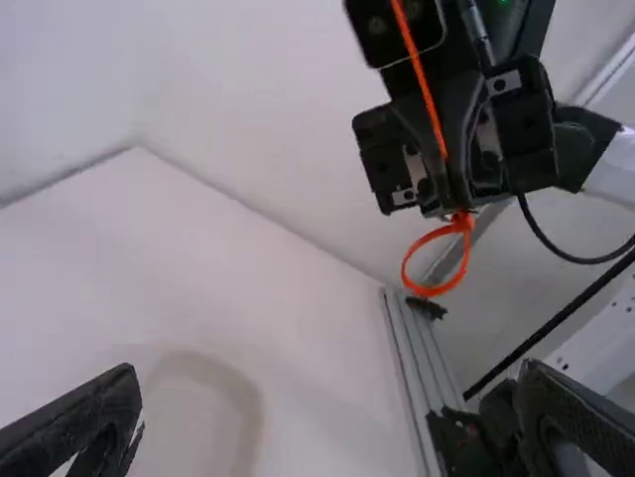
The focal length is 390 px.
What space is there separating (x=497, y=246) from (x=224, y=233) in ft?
2.198

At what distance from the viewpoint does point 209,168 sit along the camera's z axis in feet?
3.013

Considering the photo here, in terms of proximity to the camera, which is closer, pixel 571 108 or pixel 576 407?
pixel 576 407

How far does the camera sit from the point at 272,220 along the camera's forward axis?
3.182ft

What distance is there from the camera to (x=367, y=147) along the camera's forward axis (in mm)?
219

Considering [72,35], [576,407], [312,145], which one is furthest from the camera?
[312,145]

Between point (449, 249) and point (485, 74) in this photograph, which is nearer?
point (485, 74)

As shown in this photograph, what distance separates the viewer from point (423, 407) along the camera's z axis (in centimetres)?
63.9

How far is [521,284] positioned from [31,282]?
1045 mm

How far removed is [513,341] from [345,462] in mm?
809

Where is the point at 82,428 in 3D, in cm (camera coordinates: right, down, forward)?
(-4.6, 3.5, 7.3)

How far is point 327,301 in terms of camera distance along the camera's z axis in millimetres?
799

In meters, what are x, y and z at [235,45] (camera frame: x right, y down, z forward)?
(-0.189, -0.411, 0.804)

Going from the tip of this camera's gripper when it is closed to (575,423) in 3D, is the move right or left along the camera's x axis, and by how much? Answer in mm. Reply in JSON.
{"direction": "right", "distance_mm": 47}

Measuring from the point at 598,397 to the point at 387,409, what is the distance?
1.970 ft

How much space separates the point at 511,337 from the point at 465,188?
111.7 cm

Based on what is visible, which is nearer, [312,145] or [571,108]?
[571,108]

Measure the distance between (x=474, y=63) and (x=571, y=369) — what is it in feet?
1.305

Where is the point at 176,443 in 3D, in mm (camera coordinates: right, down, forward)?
(-152, 204, 389)

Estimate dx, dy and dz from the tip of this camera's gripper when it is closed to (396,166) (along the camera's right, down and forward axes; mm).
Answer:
(40, -78, 131)

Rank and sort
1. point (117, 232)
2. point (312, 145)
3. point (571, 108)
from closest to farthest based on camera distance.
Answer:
point (571, 108) < point (117, 232) < point (312, 145)

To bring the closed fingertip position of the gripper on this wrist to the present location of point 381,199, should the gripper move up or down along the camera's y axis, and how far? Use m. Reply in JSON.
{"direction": "up", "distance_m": 0.061}

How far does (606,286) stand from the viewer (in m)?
0.840

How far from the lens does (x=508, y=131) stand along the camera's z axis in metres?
0.209

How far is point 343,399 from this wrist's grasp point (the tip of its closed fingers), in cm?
53.1

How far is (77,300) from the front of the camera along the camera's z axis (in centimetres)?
46.2

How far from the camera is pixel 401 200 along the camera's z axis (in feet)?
0.764
